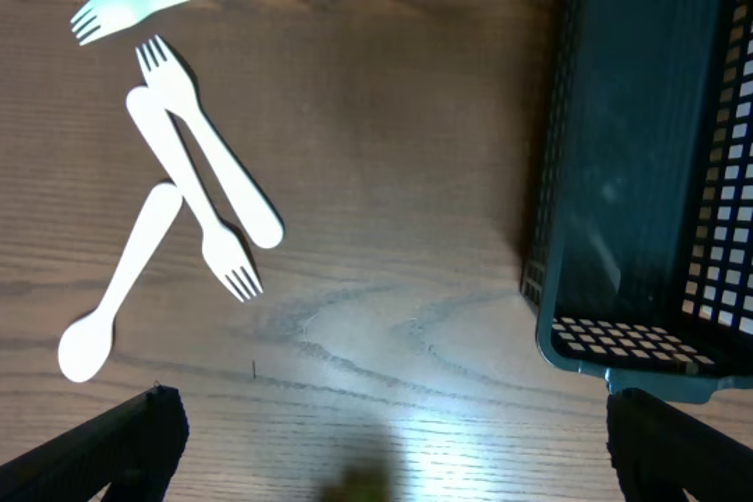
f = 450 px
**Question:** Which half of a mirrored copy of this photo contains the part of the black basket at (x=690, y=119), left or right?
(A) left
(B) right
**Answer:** A

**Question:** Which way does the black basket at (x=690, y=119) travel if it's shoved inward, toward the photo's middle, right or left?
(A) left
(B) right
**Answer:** A

